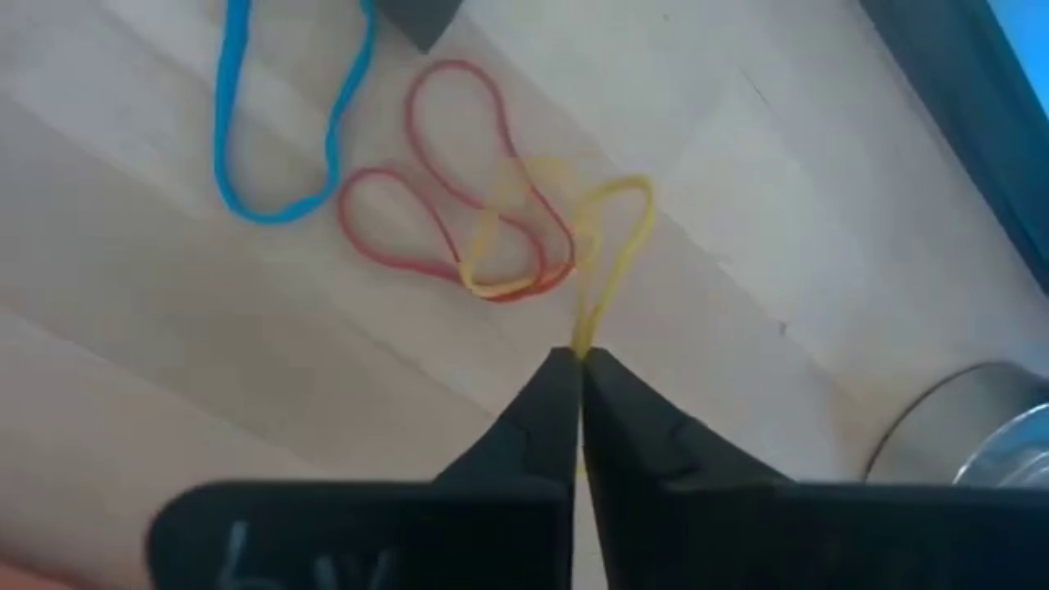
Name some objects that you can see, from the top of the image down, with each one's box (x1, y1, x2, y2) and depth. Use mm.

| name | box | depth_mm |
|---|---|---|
| blue rubber band | [213, 0, 377, 225] | 136 |
| dark blue tray | [861, 0, 1049, 292] | 185 |

